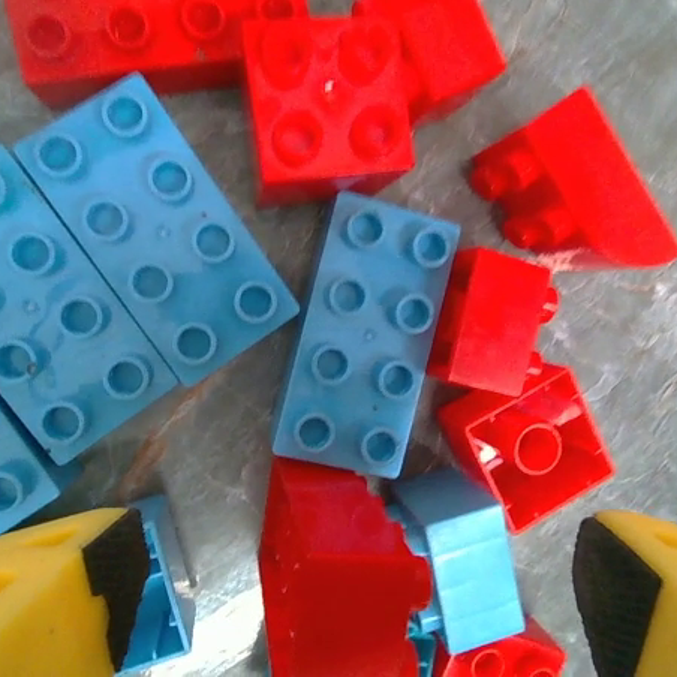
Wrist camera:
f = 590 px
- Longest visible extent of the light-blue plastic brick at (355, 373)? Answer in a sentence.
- The longest side of the light-blue plastic brick at (355, 373) is approximately 63 mm.
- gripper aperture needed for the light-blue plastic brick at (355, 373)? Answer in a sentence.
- The light-blue plastic brick at (355, 373) is roughly 31 mm across.
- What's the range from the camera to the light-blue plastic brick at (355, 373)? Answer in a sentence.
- The light-blue plastic brick at (355, 373) lies at roughly 139 mm from the camera.
